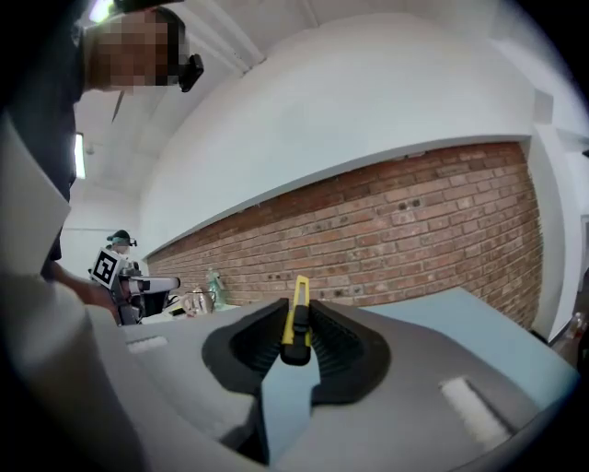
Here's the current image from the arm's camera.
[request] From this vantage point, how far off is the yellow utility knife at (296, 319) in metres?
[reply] 0.100
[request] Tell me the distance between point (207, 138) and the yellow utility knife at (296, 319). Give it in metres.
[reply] 1.419
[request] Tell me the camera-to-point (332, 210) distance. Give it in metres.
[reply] 0.674
